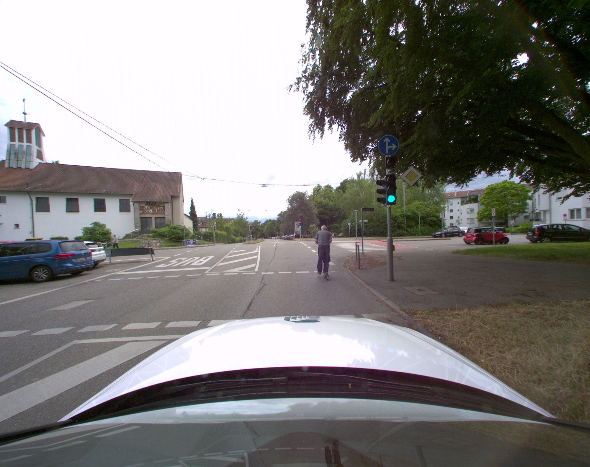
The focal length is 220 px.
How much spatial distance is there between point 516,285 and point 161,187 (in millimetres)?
47487

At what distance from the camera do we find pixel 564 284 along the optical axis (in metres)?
5.00

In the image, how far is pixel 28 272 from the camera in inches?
330

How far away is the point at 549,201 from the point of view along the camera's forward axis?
106ft

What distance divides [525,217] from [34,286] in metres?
78.4

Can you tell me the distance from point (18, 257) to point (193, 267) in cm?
602

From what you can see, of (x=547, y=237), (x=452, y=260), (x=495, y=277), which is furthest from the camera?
(x=547, y=237)

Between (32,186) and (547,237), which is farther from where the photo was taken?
(32,186)

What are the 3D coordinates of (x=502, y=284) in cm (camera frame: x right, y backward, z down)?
(489, -532, 124)

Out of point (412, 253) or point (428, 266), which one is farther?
point (412, 253)

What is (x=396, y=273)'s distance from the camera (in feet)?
24.9

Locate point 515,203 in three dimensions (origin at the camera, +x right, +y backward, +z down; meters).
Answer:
(45.48, -46.39, -5.83)

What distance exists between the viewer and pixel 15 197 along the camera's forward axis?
31854 mm

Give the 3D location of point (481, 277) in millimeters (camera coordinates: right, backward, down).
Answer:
(5093, -6178, 1251)

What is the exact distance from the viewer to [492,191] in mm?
48824

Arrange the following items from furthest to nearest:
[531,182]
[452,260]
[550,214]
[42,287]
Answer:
[550,214]
[531,182]
[452,260]
[42,287]

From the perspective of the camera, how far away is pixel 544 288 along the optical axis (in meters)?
4.79

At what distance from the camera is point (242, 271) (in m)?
9.04

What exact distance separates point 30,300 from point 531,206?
7793cm

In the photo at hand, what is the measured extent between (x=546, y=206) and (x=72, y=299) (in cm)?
5049

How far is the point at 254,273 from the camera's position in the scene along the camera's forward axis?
28.0 ft

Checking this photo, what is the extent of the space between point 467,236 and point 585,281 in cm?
1743

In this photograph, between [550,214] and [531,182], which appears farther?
[550,214]
